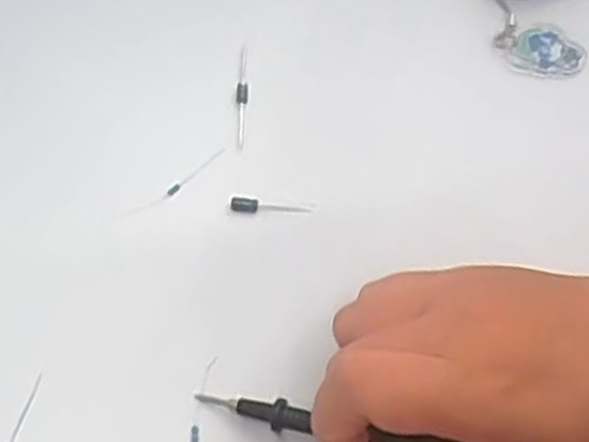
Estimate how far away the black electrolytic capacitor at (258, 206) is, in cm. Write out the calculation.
Edges: (229, 203), (311, 211)
Physical size: about 3.4 cm
Size in the image = sqrt((311 - 229)^2 + (211 - 203)^2) = 82 px
Focal length: about 800 px
Depth = focal length * physical size / size in the image = 800 * 3.4 / 82 = 33.2 cm
